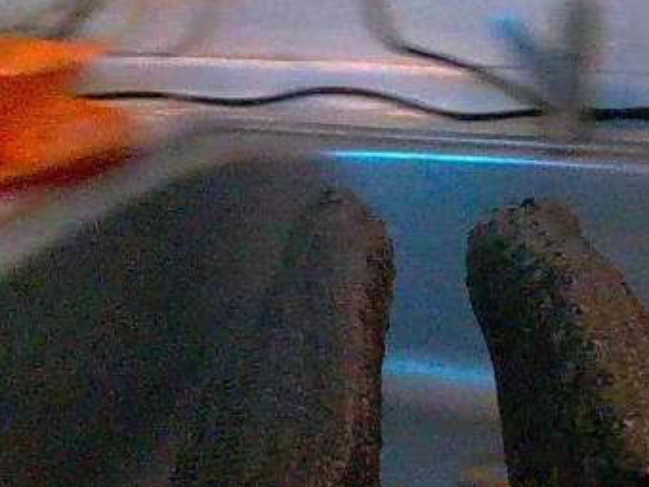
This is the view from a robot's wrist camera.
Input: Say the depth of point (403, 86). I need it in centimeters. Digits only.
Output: 56.3
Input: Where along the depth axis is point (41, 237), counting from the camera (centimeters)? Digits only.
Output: 36.3
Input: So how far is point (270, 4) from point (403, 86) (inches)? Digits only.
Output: 4.8
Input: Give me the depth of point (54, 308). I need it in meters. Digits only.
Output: 0.363
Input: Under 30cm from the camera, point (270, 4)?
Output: No
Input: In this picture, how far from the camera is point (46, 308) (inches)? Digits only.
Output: 14.1
